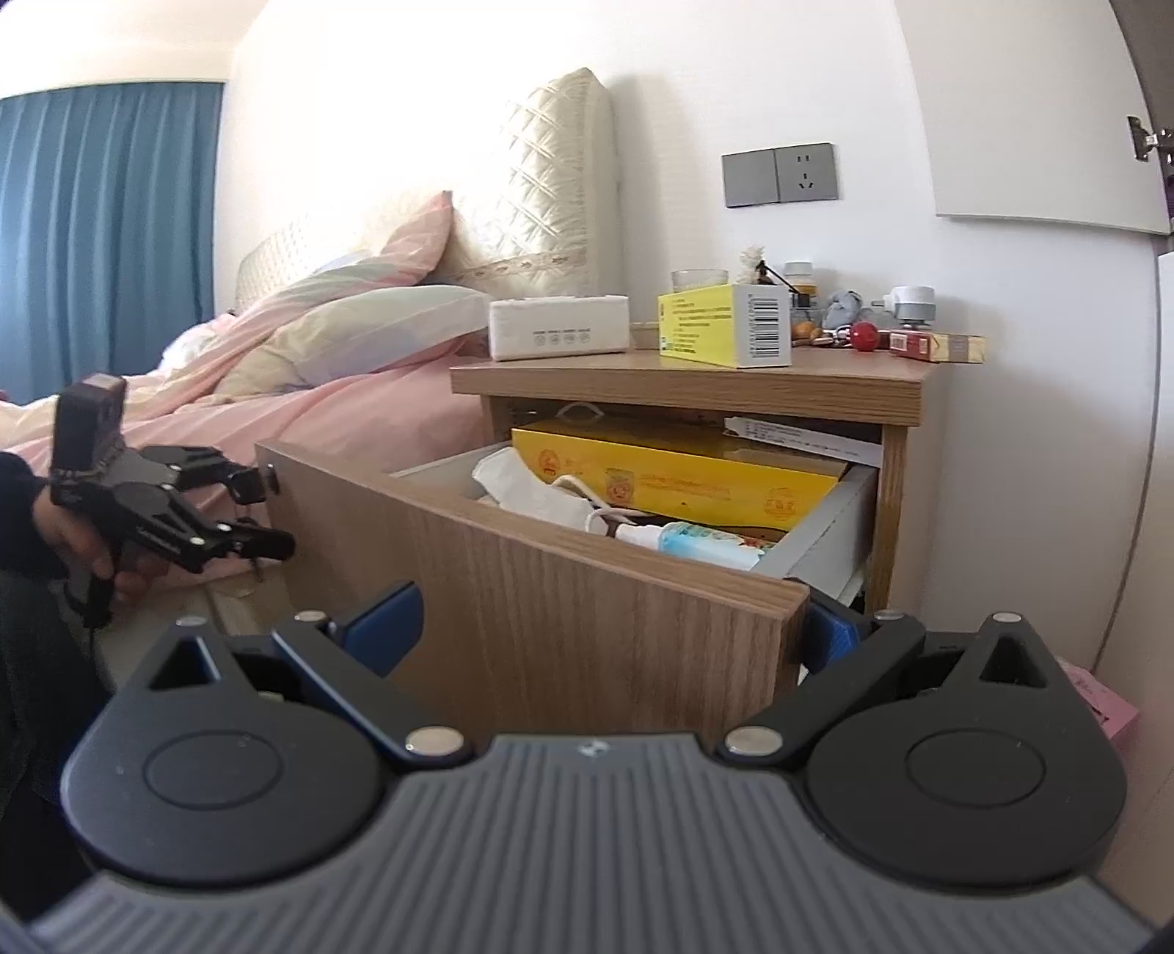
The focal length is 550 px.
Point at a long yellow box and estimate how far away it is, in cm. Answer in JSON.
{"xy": [683, 478], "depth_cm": 38.9}
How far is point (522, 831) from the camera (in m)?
0.043
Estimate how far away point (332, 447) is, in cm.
49.2
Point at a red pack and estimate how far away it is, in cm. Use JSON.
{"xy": [936, 346], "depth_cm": 34.8}
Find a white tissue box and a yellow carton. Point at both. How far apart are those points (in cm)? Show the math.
White tissue box: at (562, 327), depth: about 52.3 cm
Yellow carton: at (723, 323), depth: about 33.7 cm
Offset in the image plane: about 12.1 cm
Depth offset = 52.3 - 33.7 = 18.6 cm
Distance = sqrt(offset in the image plane^2 + depth offset^2) = sqrt(12.1^2 + 18.6^2) = 22.2 cm
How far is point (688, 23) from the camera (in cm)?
69.0
